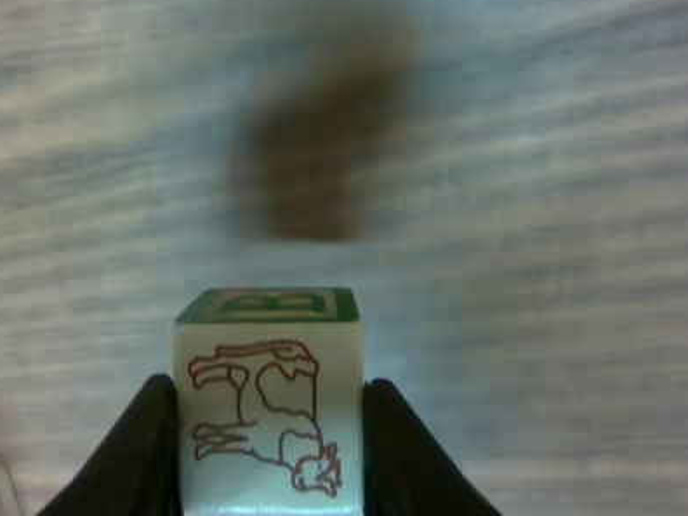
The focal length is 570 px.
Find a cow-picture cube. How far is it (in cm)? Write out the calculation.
Pixel: (270, 341)
Endpoints: (179, 402), (360, 402)
Size in the image = 360 − 179 = 181 px
Physical size ≈ 2.7 cm
Depth = focal length × physical size ÷ size in the image = 570 × 2.7 ÷ 181 = 8.5 cm
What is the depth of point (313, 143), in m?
0.135
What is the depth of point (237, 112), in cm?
13.5
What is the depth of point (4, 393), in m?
0.165
